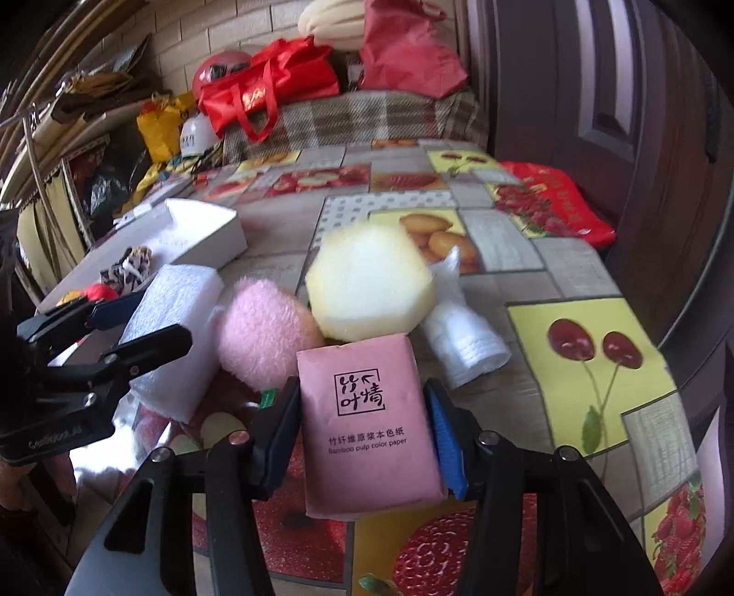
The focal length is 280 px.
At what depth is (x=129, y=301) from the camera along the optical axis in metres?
0.142

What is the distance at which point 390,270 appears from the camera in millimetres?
128

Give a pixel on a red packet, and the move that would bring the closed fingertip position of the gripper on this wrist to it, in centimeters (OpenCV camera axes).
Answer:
[554,196], offset (43.3, -29.6, 36.8)

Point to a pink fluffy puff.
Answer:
(265, 330)

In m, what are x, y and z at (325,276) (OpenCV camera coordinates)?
(-0.019, -0.017, 0.141)

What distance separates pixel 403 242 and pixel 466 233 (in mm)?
147

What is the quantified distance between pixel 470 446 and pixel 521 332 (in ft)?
0.396

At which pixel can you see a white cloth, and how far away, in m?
(464,339), 0.128 m

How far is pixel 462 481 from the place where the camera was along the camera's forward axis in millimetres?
63

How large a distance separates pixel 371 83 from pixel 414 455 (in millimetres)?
802

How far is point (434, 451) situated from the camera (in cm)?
8.8

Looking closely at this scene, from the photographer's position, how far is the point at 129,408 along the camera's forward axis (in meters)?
0.148

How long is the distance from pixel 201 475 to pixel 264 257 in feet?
0.760

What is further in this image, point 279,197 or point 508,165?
point 508,165

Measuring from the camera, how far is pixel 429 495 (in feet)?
0.258

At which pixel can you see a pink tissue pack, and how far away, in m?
(368, 427), 0.094 m

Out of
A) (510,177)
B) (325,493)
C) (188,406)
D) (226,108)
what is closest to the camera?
(325,493)

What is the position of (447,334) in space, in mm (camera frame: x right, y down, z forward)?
(41, 12, 133)

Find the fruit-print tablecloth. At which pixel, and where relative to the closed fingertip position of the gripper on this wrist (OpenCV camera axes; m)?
(504, 257), offset (0.122, -0.083, 0.093)

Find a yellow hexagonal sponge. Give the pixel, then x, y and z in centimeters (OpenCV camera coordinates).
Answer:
(372, 284), at (0.4, -1.2, 12.8)

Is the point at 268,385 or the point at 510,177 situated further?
the point at 510,177

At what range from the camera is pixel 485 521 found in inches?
1.77

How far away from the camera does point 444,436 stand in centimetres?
8.4
